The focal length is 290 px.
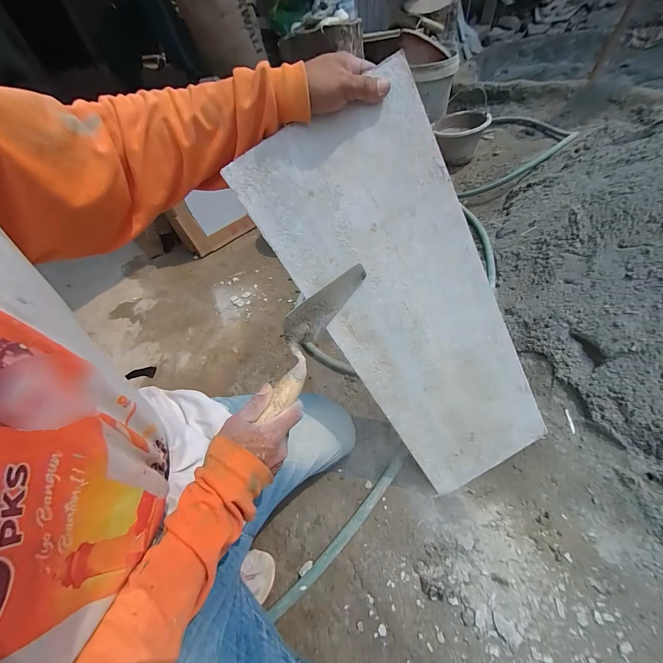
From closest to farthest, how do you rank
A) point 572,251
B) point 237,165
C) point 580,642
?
1. point 237,165
2. point 580,642
3. point 572,251

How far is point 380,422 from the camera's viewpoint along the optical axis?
2.293 ft

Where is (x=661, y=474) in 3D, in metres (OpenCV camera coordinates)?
(0.619, 0.268, 0.537)

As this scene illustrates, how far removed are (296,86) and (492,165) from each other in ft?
4.838

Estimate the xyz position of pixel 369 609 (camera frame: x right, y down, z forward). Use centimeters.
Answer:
(6.7, 48.7, 50.3)

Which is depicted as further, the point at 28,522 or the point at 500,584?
the point at 500,584

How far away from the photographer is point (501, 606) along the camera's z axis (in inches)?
18.98

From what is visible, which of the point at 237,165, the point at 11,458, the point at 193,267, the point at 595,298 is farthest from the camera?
the point at 193,267

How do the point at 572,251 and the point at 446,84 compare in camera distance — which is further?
the point at 446,84

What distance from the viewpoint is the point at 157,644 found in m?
0.218

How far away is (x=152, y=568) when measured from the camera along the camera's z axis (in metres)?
0.243

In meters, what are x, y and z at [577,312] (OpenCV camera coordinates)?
(0.586, -0.045, 0.682)

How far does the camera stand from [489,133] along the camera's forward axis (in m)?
1.670

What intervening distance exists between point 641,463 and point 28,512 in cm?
87.0

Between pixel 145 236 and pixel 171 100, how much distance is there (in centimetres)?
113.4

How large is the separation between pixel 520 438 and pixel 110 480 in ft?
2.175

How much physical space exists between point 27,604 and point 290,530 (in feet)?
1.652

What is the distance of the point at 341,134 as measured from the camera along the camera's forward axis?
1.134ft

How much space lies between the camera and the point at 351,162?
0.360 m

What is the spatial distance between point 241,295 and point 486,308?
0.844 meters

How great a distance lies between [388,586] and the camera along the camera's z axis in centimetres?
51.9

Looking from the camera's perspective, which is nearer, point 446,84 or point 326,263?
point 326,263

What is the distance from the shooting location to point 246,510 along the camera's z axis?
11.47 inches
